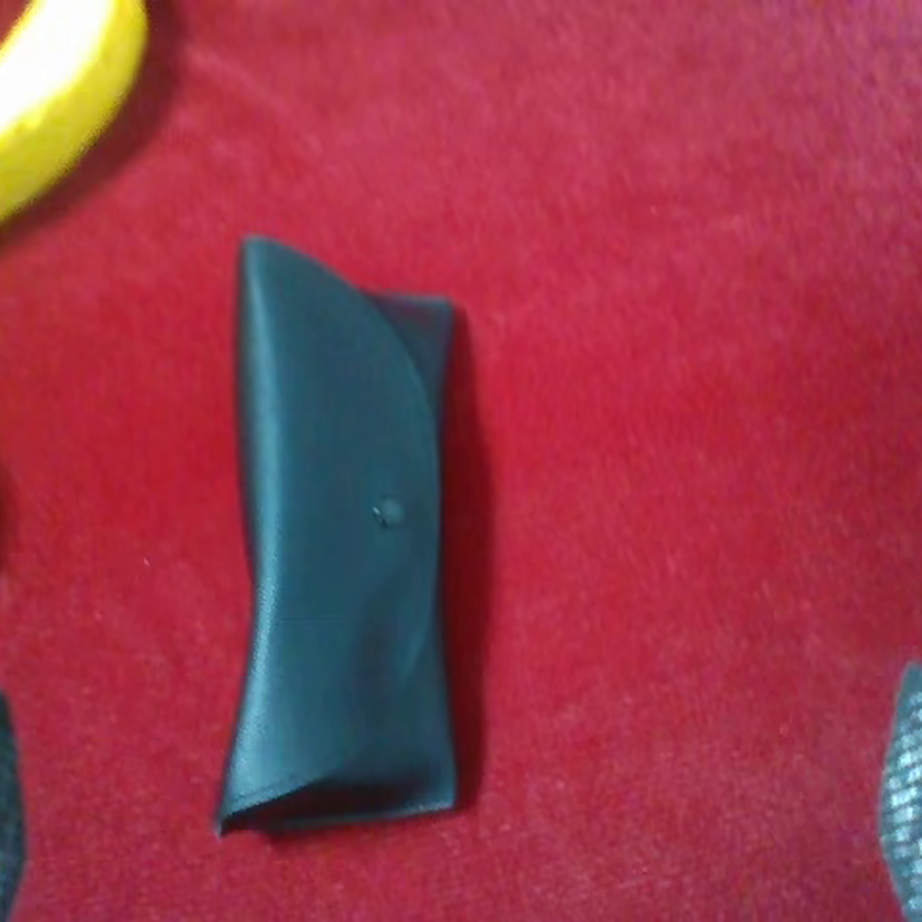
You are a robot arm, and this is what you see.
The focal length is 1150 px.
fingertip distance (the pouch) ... 21.4 centimetres.
